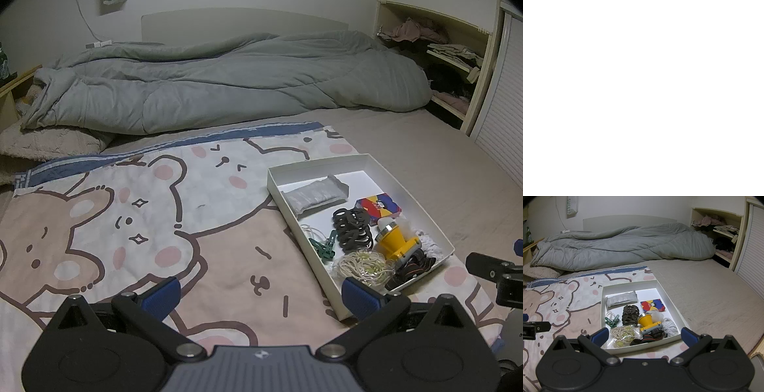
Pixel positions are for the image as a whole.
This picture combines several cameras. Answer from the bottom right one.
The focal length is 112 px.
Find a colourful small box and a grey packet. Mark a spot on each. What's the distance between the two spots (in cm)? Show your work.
Colourful small box: at (652, 307), depth ≈ 45.4 cm
Grey packet: at (621, 299), depth ≈ 47.4 cm
Difference in the image plane ≈ 13.5 cm
Depth difference = 47.4 − 45.4 = 2.0 cm
Distance = √(difference in the image plane² + depth difference²) = √(13.5² + 2.0²) = 13.6 cm
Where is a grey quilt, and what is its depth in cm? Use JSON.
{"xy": [621, 247], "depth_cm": 79.9}
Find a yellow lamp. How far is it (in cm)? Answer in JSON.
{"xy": [648, 322], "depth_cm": 35.8}
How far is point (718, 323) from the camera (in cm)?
42.0
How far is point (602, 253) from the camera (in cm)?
76.2
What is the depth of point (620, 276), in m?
0.65
